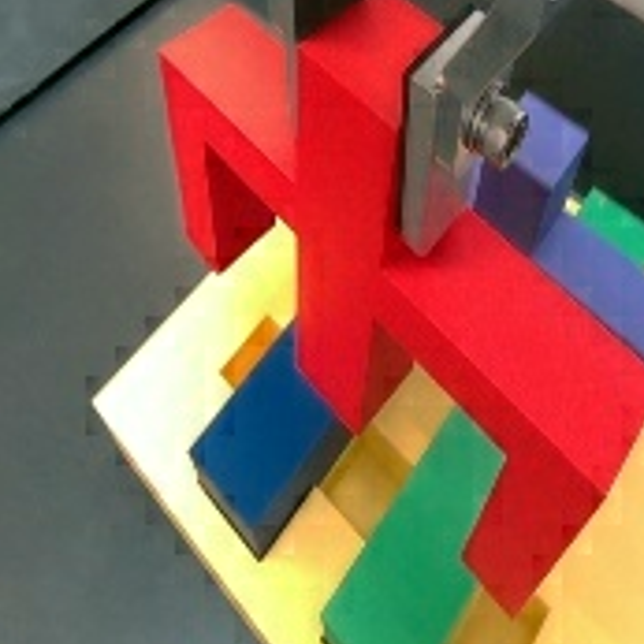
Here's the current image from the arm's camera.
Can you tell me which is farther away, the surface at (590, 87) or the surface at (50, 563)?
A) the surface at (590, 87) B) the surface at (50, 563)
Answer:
A
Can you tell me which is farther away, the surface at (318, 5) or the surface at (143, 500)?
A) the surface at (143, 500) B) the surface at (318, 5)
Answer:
A
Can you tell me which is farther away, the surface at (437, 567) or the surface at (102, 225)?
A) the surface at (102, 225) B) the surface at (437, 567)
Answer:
A
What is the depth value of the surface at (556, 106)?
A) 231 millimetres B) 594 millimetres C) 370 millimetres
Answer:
C
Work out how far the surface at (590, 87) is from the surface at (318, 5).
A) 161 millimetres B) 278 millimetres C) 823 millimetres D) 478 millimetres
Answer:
B
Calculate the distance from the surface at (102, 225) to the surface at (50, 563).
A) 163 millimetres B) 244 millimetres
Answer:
A
